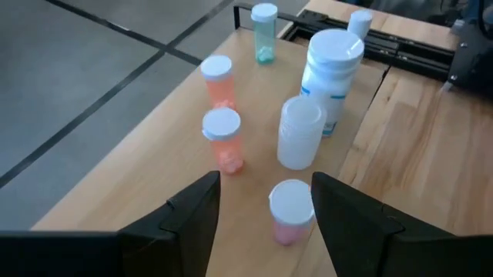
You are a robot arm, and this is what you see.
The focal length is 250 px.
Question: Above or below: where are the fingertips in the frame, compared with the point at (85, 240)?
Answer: above

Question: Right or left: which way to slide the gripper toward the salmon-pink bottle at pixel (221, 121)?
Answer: left

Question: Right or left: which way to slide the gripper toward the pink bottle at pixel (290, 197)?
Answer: right

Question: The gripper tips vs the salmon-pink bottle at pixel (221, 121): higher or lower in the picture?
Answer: lower

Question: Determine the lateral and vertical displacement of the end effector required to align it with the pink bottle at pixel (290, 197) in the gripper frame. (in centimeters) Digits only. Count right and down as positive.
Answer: 1.4, 2.3

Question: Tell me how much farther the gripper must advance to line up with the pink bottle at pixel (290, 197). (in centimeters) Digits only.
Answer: 2.6

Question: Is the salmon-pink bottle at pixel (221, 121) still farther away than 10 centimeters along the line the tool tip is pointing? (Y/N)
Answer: N

